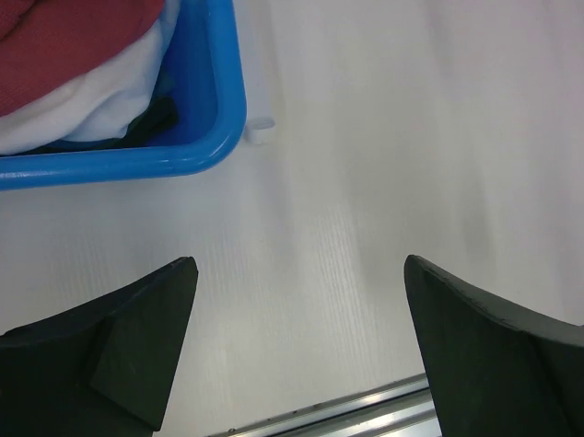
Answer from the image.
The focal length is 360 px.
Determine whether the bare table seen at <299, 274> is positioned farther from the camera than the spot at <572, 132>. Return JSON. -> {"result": false}
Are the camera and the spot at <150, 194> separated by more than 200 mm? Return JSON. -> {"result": true}
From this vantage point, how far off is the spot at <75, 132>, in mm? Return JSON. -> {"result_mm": 232}
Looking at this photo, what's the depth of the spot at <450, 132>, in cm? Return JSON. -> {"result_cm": 40.4}
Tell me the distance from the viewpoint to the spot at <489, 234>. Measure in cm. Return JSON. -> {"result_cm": 40.8}
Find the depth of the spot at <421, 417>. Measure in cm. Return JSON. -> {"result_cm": 37.3}
